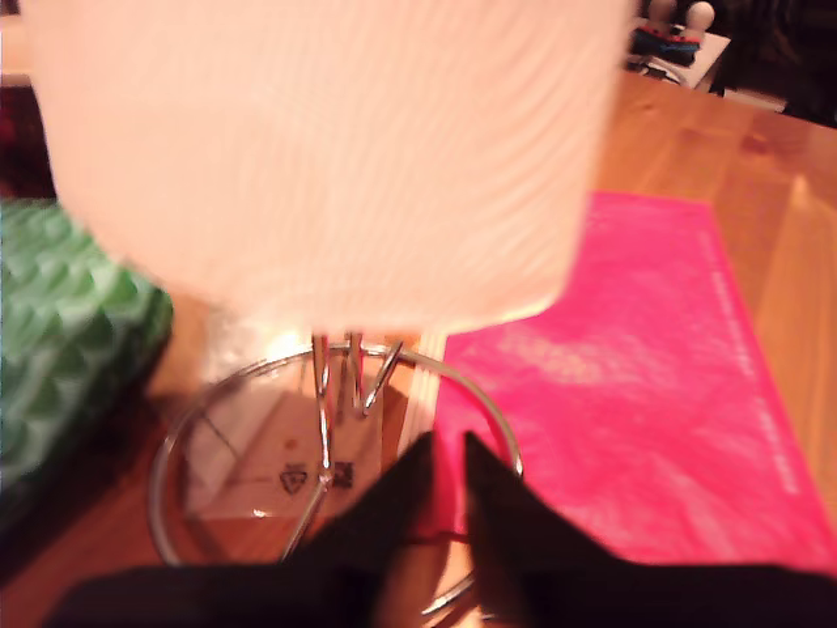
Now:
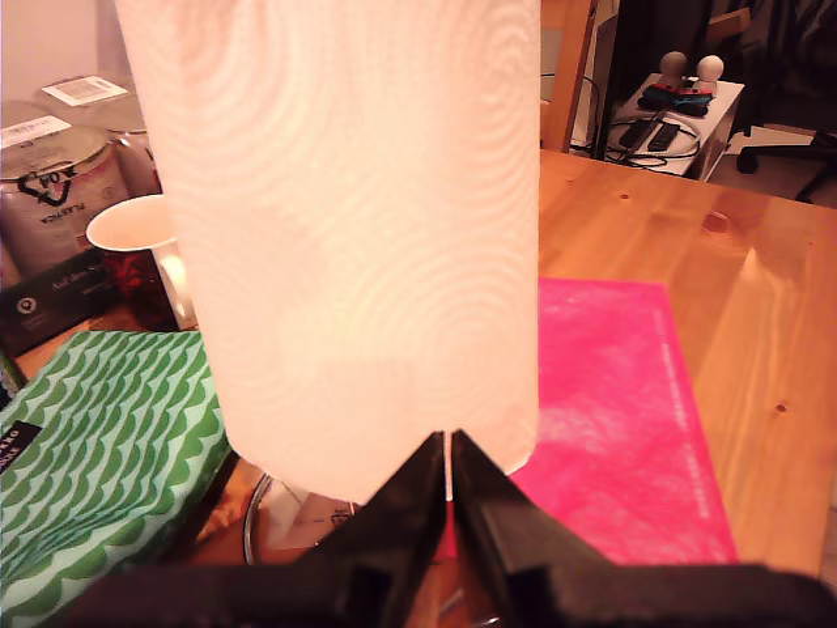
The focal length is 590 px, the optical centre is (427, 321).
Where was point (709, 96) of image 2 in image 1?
[696, 45]
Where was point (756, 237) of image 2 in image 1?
[802, 164]
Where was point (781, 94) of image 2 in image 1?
[760, 58]
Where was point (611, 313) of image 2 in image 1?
[645, 233]
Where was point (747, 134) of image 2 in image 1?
[722, 96]
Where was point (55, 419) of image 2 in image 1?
out of view
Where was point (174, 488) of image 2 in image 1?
[34, 423]
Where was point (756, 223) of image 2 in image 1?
[800, 149]
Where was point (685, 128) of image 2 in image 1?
[671, 76]
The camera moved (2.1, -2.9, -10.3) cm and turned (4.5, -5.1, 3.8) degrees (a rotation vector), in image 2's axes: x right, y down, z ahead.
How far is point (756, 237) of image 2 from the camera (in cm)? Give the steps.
Same point in image 1: (802, 164)
Lens distortion: small
With the camera's turn undone = (802, 164) rotated by (-4.5, 5.1, -3.8) degrees = (861, 177)
Shift in x = 861 - 756 = 105 px
Pixels from centre = 861 - 427 = 434 px
Depth = (focal length · move right - pixels from centre · move ahead) / shift = (590 · 2.1 - 434 · (-10.3)) / 105 = (1239 - (-4470.2)) / 105 = 5709.2 / 105 = 54.4 cm
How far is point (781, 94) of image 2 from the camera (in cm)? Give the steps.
Same point in image 1: (760, 58)
Lens distortion: small
With the camera's turn undone = (760, 58) rotated by (-4.5, 5.1, -3.8) degrees = (803, 76)
Shift in x = 803 - 781 = 22 px
Pixels from centre = 803 - 427 = 376 px
Depth = (focal length · move right - pixels from centre · move ahead) / shift = (590 · 2.1 - 376 · (-10.3)) / 22 = (1239 - (-3872.8)) / 22 = 5111.8 / 22 = 232.4 cm
